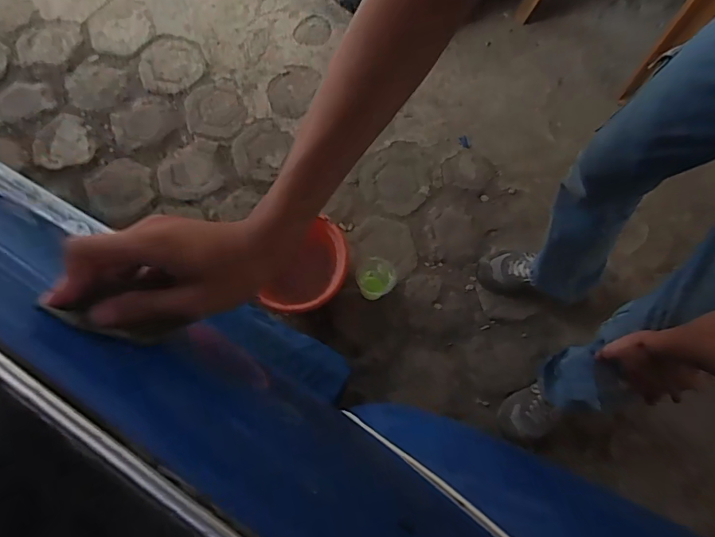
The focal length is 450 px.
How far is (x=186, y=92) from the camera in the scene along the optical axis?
1292mm

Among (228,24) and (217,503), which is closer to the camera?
(217,503)

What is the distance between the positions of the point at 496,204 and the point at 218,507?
45.24 inches

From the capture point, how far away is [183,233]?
29.1 cm

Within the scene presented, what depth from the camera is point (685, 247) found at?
115.9cm

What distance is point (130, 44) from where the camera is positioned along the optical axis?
131.2 centimetres

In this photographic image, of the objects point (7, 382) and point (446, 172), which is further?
point (446, 172)

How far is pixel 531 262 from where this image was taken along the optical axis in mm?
1100

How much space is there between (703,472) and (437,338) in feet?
2.341

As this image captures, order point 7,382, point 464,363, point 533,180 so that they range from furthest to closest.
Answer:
point 533,180
point 464,363
point 7,382

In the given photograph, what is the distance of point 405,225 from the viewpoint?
1.206 m

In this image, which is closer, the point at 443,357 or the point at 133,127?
the point at 443,357

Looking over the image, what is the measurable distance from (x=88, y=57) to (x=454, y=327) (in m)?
1.290

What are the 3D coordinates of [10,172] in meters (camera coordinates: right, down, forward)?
(-0.786, -0.218, 1.023)

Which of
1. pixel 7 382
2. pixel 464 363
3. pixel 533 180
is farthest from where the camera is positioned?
pixel 533 180

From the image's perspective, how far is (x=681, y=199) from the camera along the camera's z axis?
119.4cm

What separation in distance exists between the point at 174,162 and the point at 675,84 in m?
1.111

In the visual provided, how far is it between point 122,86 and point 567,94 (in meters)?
1.288

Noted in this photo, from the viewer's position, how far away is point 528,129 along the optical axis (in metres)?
1.301

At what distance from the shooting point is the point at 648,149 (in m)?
0.638

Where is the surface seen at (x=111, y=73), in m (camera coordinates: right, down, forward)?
(-0.703, -0.557, 1.292)

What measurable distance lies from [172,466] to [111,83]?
137.2 cm

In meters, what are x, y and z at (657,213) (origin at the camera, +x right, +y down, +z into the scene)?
(0.806, -0.147, 1.214)
